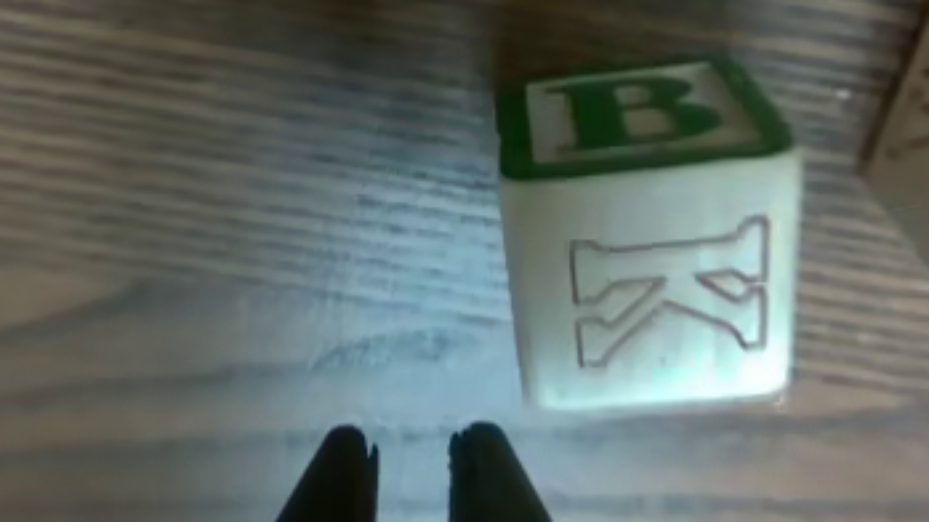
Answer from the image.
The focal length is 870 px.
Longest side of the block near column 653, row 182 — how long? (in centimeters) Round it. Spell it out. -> Four centimetres.
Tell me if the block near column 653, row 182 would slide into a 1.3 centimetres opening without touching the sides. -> No.
